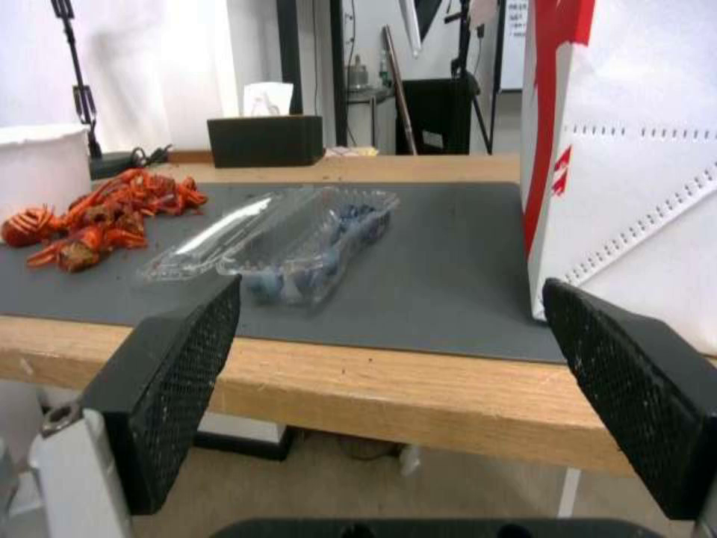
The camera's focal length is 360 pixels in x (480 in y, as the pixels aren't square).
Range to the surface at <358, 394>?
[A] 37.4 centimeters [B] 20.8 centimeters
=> B
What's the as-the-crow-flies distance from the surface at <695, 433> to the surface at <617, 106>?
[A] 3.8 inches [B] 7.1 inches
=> B
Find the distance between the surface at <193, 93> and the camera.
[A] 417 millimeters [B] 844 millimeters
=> B
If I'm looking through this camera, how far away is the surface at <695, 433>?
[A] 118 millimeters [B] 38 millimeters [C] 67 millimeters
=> C
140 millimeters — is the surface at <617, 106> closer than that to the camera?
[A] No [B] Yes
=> A
